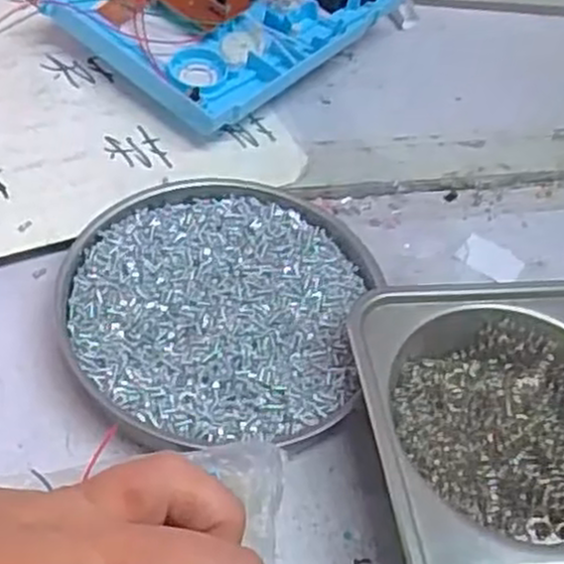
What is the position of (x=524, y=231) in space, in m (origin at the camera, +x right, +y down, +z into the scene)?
(0.123, -0.025, 0.417)

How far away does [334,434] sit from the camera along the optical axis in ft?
1.057

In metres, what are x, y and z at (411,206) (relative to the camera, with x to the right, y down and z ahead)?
(0.066, -0.038, 0.413)

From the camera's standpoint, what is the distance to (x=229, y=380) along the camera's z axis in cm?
31.9

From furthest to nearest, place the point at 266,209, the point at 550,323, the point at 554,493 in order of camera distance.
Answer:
1. the point at 266,209
2. the point at 550,323
3. the point at 554,493

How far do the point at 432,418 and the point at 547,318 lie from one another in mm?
66

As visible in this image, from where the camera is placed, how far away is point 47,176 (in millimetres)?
384

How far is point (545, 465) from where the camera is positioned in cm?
30.3

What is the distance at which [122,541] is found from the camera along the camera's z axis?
17.2 cm

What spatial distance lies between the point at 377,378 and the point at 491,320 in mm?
61

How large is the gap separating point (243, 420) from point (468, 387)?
9.1 centimetres

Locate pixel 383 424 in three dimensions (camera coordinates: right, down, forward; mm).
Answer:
(38, 53, 296)

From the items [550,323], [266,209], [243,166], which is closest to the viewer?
[550,323]

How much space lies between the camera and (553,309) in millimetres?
336

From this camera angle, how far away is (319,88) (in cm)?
45.5

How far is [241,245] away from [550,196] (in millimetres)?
177

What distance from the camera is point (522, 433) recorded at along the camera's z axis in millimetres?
310

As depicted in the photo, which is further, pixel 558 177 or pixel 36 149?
pixel 558 177

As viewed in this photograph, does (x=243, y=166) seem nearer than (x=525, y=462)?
No

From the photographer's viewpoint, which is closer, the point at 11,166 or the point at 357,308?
the point at 357,308

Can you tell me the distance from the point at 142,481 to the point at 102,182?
0.222 m

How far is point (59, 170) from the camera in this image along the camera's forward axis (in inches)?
15.24

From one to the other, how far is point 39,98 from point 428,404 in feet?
0.859
